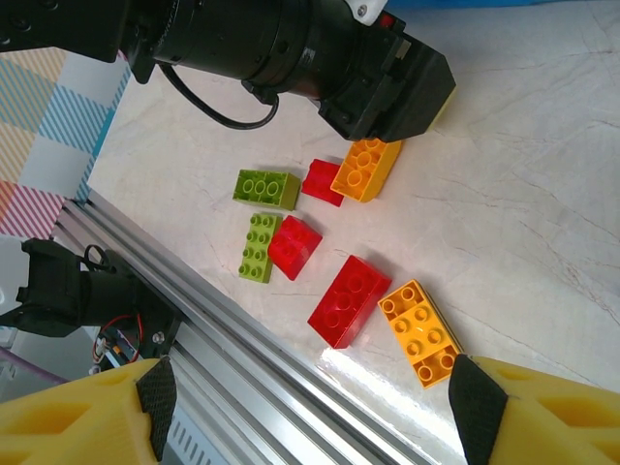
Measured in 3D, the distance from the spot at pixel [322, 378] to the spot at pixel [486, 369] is twenty-four centimetres.
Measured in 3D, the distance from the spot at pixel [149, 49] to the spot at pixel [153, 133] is forty centimetres.
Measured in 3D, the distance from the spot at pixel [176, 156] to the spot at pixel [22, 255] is twenty centimetres.
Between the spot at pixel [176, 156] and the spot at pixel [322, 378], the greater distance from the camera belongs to the spot at pixel [176, 156].
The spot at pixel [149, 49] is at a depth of seventeen centimetres.
